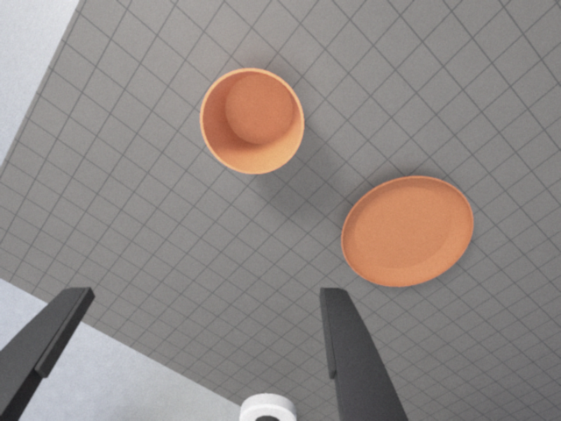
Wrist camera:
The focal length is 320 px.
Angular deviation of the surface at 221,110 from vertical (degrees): 8 deg
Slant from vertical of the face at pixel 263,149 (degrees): 8 deg
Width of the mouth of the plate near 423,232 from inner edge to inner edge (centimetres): 13 centimeters
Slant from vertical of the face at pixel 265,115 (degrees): 90 deg
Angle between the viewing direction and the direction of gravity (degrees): 27 deg
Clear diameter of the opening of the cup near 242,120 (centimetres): 8 centimeters
